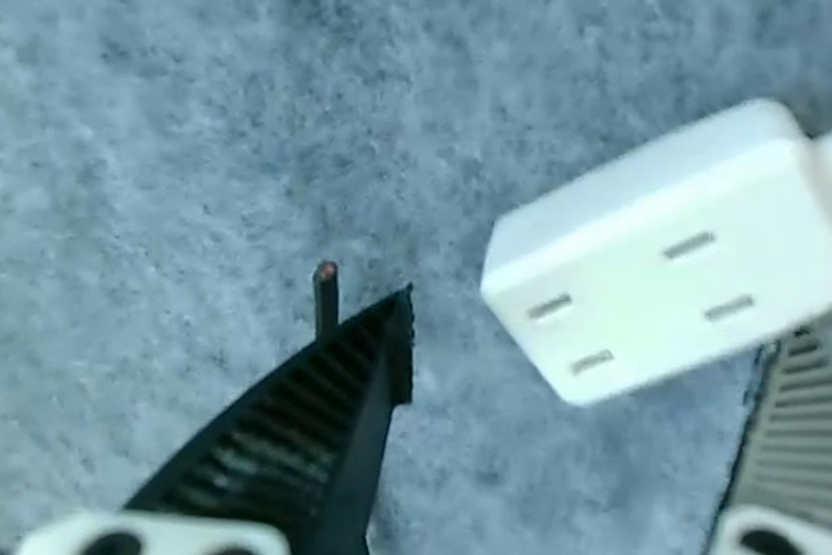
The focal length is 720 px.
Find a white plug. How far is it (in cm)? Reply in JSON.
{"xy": [708, 241], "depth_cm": 10.0}
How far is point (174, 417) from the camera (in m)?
0.18
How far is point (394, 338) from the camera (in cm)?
12.2
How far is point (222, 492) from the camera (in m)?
0.09
